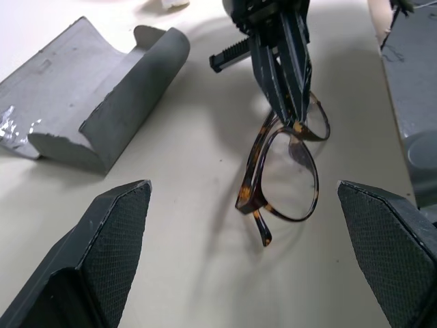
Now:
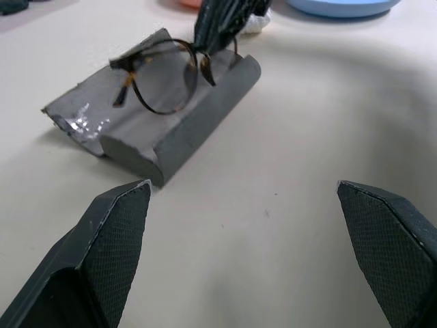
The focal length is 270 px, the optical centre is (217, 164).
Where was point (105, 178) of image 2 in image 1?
[46, 178]
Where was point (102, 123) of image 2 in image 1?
[32, 125]
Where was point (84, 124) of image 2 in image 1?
[12, 129]
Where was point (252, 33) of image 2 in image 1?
[178, 6]
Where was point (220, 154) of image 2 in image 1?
[160, 132]
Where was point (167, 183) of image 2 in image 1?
[111, 170]
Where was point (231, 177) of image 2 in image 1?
[173, 151]
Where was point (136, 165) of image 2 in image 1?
[75, 158]
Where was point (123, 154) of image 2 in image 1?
[59, 150]
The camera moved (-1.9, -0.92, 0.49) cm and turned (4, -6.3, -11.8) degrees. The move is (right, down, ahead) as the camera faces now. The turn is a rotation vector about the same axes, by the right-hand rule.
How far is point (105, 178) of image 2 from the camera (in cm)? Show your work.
In image 1: (46, 178)
Lens distortion: small
Corrected for the turn = (46, 178) rotated by (-4, 6.3, 11.8) degrees = (83, 165)
Disparity in x = 83 - 105 = -22 px
Pixels from centre = 83 - 217 = -134 px
Depth = (focal length * move right - pixels from centre * move ahead) / disparity = (270 * (-1.9) - (-134) * 0.49) / (-22) = (-513 - (-65.66)) / (-22) = -447.34 / (-22) = 20.3 cm
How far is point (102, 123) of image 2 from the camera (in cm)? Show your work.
In image 1: (32, 125)
Lens distortion: small
Corrected for the turn = (32, 125) rotated by (-4, 6.3, 11.8) degrees = (83, 115)
Disparity in x = 83 - 102 = -19 px
Pixels from centre = 83 - 217 = -134 px
Depth = (focal length * move right - pixels from centre * move ahead) / disparity = (270 * (-1.9) - (-134) * 0.49) / (-19) = (-513 - (-65.66)) / (-19) = -447.34 / (-19) = 23.5 cm
